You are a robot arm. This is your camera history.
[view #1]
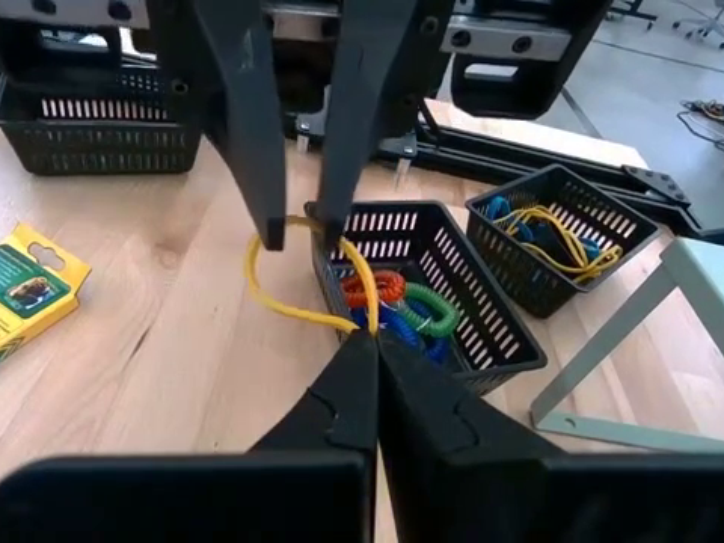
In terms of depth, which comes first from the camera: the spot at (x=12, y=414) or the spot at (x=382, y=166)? spot at (x=12, y=414)
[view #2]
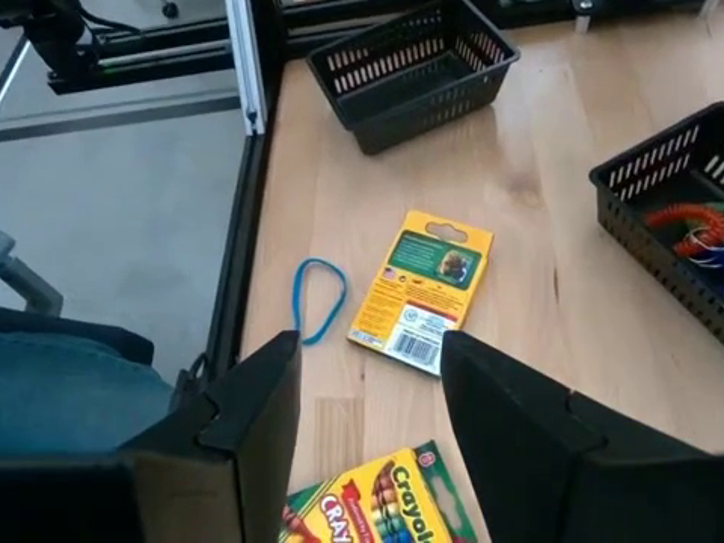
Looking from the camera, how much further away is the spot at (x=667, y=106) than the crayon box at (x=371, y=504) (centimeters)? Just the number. 12.0
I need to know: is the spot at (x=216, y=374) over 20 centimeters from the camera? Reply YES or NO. YES
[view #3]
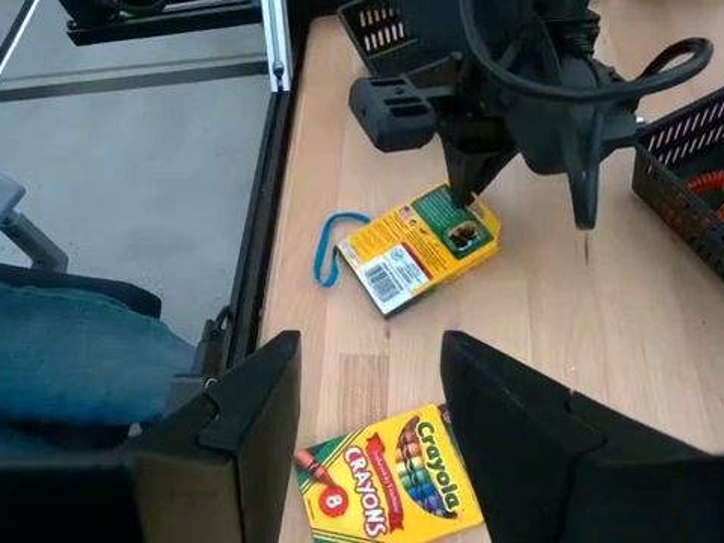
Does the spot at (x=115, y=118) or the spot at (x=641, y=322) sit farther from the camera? spot at (x=115, y=118)
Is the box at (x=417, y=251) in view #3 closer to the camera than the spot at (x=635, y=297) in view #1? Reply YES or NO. NO
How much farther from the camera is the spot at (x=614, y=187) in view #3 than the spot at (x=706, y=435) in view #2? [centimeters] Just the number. 7.5
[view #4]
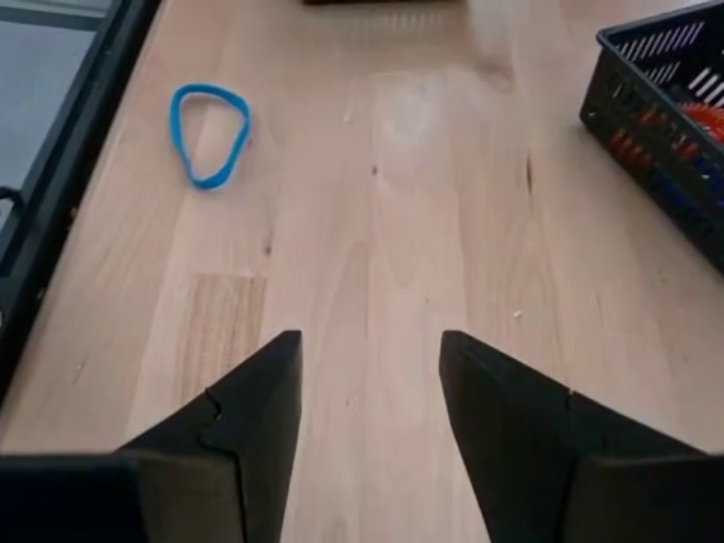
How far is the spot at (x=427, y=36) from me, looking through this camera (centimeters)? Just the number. 33.1
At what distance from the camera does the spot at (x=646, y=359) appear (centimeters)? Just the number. 23.4
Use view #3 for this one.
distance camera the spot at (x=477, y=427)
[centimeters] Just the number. 8.8
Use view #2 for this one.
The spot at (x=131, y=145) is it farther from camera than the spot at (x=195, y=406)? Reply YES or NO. YES
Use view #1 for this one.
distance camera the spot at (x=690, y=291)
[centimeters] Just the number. 21.1
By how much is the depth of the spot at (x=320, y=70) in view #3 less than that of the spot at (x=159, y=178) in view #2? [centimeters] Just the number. 112.2
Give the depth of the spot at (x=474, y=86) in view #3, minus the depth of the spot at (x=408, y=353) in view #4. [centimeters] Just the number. 6.9
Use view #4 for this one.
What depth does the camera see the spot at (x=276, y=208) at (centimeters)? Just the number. 24.5
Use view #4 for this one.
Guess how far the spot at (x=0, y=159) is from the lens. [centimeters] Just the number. 116.1
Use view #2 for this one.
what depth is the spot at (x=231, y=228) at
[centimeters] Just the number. 42.5
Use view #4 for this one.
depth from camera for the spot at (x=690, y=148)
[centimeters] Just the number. 24.5
